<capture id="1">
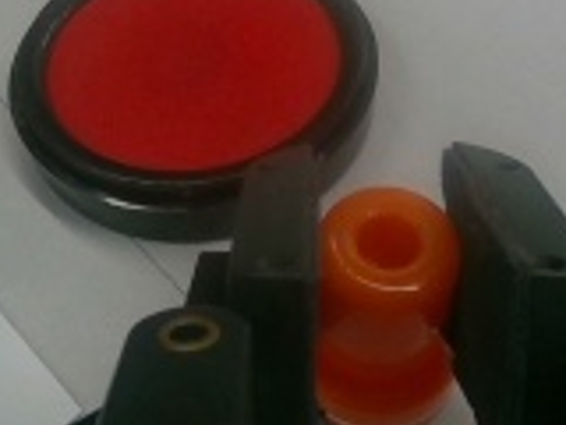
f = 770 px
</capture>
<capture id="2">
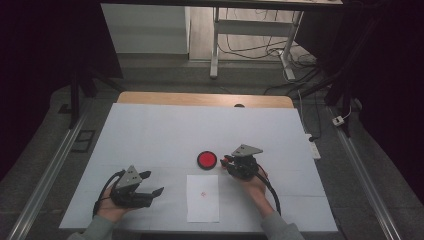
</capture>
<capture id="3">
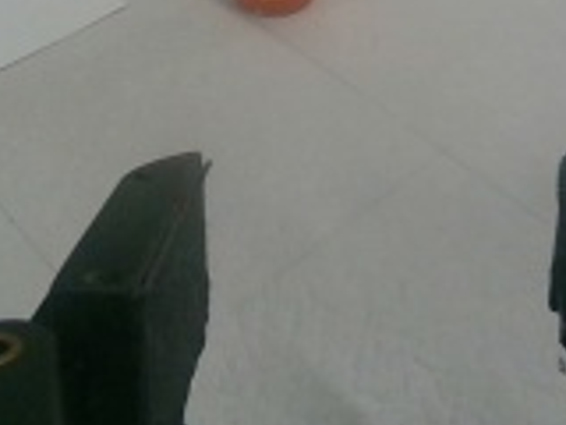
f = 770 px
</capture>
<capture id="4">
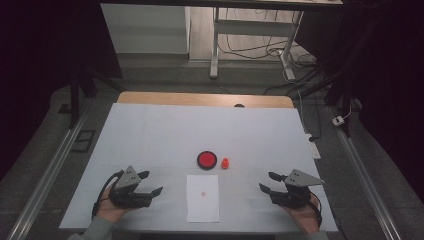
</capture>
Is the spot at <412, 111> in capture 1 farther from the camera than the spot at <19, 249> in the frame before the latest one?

No.

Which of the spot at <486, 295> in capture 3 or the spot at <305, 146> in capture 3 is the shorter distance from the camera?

The spot at <486, 295> in capture 3.

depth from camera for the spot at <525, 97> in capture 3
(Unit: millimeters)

206 millimetres.

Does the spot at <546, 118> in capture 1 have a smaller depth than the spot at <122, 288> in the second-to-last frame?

No.

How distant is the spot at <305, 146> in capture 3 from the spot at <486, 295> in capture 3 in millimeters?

60 millimetres.

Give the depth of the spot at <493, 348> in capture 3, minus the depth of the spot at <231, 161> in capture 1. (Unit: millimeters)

28 millimetres.

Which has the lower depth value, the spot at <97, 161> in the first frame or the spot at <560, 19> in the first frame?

The spot at <97, 161> in the first frame.

